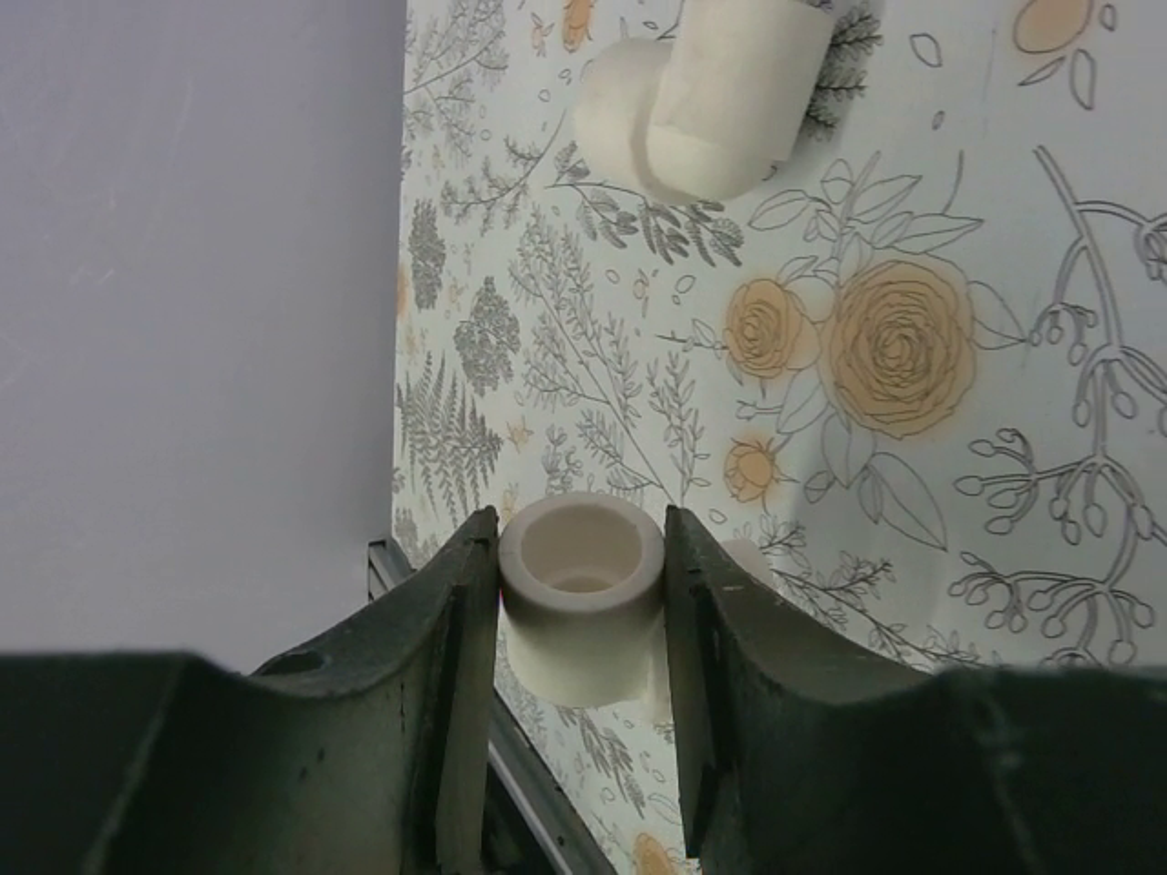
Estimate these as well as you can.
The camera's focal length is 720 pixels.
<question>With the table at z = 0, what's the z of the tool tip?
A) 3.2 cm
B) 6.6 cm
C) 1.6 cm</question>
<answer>B</answer>
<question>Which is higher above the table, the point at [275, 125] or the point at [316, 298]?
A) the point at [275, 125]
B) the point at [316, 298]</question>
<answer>A</answer>
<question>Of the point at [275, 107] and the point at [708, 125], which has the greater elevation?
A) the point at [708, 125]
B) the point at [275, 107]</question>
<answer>B</answer>
